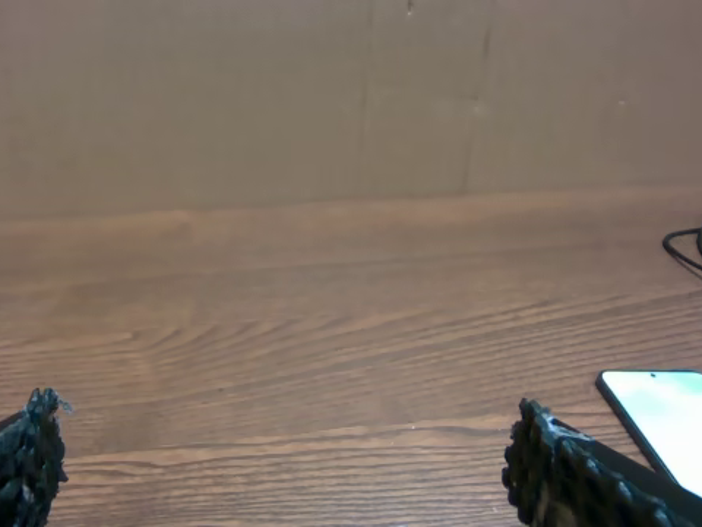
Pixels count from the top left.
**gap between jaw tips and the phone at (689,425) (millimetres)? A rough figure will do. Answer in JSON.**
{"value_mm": 331}

